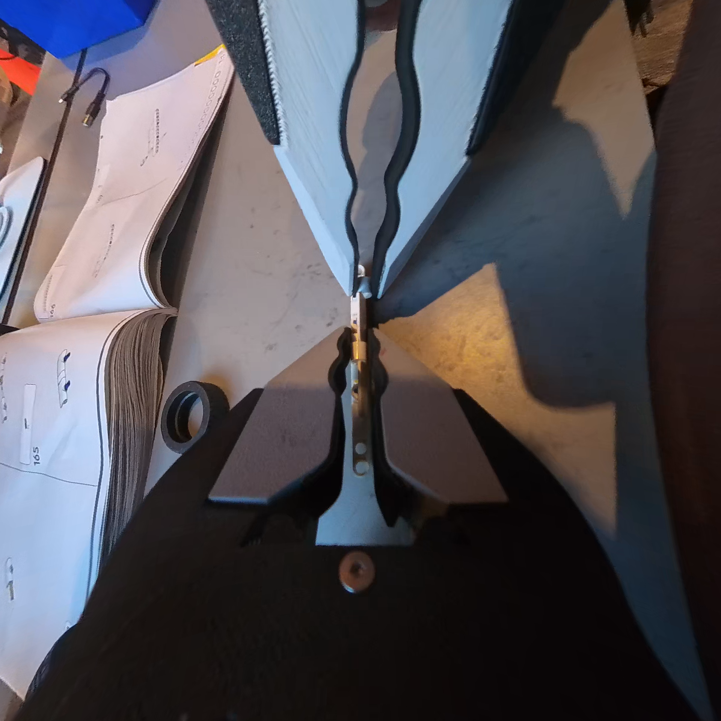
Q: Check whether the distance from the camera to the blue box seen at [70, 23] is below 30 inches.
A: yes
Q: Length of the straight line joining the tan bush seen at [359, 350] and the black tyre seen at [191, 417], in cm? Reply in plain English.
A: From the tan bush seen at [359, 350] to the black tyre seen at [191, 417] it is 13.3 centimetres.
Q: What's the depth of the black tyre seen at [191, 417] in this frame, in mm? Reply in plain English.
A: The distance from the camera to the black tyre seen at [191, 417] is 196 millimetres.
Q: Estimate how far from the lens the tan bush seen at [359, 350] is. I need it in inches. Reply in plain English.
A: The tan bush seen at [359, 350] appears at a camera distance of 5.1 inches.
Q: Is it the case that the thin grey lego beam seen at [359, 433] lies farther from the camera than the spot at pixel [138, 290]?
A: no
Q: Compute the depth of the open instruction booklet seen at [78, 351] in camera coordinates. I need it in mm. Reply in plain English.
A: The open instruction booklet seen at [78, 351] sits 199 millimetres from the camera.
